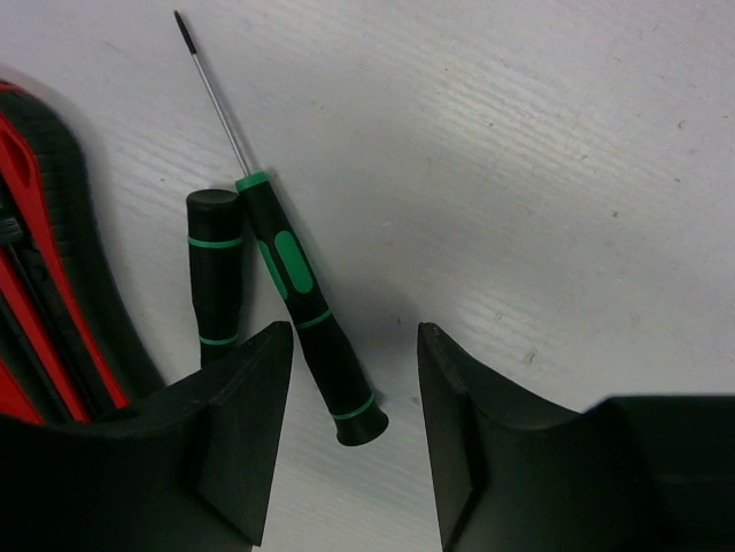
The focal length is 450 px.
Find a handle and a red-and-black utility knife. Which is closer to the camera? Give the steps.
Handle: at (213, 209), depth ~ 13.1 cm
Red-and-black utility knife: at (75, 361), depth ~ 15.1 cm
Comparison: 13.1 < 15.1
Answer: handle
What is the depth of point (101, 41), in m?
0.13
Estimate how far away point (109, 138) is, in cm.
13.8
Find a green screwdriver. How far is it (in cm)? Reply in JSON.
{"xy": [361, 420], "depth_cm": 15.4}
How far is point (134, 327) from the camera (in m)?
0.16
